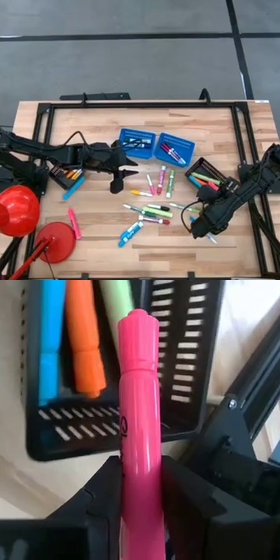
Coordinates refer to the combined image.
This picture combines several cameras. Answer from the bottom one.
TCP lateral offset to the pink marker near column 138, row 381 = 2 millimeters left
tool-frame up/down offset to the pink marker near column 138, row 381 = 36 millimeters up
